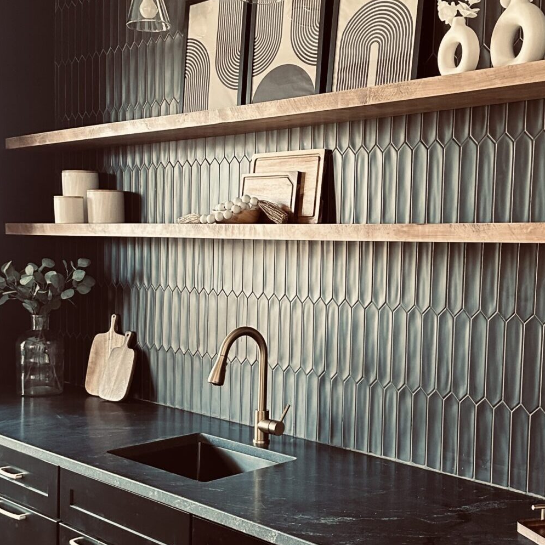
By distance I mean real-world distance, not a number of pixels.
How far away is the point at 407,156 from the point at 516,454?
849mm

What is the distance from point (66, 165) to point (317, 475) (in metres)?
1.98

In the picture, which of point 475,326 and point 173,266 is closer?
point 475,326

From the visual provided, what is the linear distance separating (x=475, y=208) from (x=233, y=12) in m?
1.16

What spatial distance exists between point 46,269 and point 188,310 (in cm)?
87

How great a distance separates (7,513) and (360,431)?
1108mm

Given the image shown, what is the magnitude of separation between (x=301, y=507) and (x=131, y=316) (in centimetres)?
156

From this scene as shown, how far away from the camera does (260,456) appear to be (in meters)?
2.48

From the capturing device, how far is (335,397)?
98.5 inches

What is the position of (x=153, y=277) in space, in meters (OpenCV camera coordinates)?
(-0.44, 0.02, 3.19)

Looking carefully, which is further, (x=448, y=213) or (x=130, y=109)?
(x=130, y=109)

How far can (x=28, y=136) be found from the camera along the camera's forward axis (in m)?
3.34

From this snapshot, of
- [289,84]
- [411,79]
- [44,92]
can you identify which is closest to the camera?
[411,79]

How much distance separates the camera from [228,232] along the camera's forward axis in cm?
250

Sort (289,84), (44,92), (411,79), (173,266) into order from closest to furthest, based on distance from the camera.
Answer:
(411,79) < (289,84) < (173,266) < (44,92)

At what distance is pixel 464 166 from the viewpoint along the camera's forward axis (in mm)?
2166

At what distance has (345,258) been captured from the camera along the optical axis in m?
2.48

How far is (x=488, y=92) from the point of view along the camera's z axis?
1.95 m

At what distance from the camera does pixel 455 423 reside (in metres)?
2.19

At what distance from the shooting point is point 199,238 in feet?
9.30

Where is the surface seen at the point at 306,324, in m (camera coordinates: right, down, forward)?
(0.11, 0.16, 2.59)

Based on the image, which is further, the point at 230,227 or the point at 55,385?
the point at 55,385

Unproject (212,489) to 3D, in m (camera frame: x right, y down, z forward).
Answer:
(-0.15, 0.53, 2.05)
